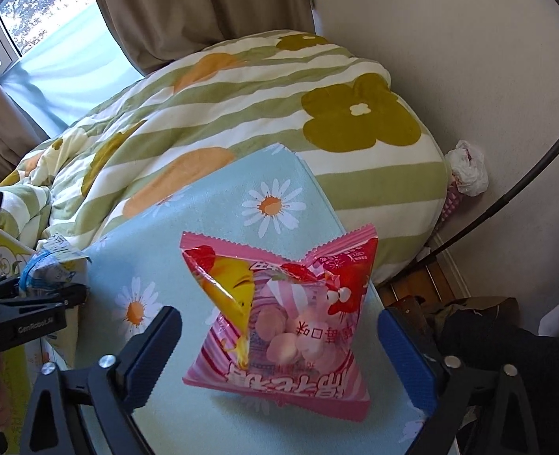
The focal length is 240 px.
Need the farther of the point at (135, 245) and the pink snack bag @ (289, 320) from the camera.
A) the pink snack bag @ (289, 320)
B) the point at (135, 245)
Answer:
B
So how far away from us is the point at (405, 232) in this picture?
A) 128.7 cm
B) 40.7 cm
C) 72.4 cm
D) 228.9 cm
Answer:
B
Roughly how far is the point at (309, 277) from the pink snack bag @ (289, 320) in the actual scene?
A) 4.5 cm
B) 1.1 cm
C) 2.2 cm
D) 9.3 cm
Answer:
C
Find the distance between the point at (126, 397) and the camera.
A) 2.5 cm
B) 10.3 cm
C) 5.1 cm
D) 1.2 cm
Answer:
C
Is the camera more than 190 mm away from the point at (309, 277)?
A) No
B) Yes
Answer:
A
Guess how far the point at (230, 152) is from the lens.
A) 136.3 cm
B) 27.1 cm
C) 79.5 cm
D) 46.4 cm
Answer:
D
